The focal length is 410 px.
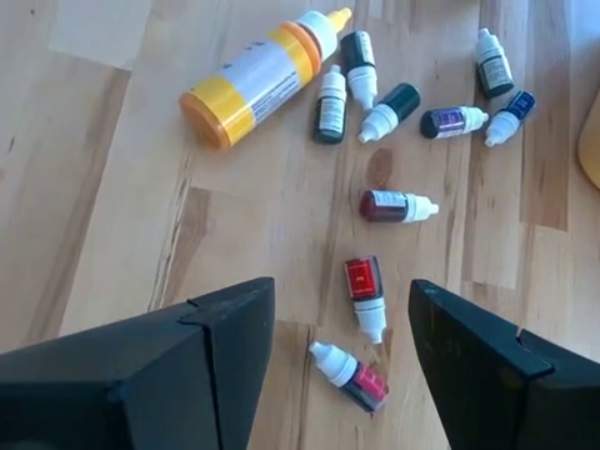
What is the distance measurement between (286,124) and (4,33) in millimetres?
156

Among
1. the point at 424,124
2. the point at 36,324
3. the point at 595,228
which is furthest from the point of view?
the point at 595,228

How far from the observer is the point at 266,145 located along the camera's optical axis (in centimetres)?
24.2

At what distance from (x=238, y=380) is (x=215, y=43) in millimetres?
224

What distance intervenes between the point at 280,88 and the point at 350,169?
6.8 centimetres

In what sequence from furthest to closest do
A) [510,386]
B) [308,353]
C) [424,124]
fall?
[424,124] → [308,353] → [510,386]

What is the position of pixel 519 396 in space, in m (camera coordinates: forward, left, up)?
(0.060, -0.033, -0.026)

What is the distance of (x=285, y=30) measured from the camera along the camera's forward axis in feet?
0.730

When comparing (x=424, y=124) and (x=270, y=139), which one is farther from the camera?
(x=424, y=124)

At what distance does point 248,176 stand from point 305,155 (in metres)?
0.038

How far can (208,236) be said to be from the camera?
0.224 metres

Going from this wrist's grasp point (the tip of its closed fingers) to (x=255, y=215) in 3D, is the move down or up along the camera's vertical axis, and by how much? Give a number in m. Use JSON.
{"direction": "up", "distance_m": 0.024}

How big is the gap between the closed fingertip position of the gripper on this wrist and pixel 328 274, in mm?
130

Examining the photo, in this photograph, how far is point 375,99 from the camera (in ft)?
0.876

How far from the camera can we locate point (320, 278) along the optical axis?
236 mm

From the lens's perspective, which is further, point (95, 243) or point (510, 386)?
point (95, 243)

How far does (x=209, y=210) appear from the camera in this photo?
0.226 m

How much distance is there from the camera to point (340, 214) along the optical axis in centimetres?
24.7

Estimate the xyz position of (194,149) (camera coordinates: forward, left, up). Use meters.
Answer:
(0.230, 0.059, 0.043)

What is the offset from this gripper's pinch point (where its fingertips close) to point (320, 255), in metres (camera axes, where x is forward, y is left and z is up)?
(0.130, 0.000, 0.001)

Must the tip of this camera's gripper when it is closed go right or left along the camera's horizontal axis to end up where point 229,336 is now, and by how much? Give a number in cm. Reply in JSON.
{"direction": "left", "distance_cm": 2.5}

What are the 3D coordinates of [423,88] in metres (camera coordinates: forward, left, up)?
(0.279, -0.085, 0.095)

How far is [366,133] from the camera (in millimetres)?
248

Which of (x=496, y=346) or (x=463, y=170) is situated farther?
(x=463, y=170)

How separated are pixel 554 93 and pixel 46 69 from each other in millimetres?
348

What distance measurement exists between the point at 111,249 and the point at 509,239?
0.251 meters

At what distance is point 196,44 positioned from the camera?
241 millimetres
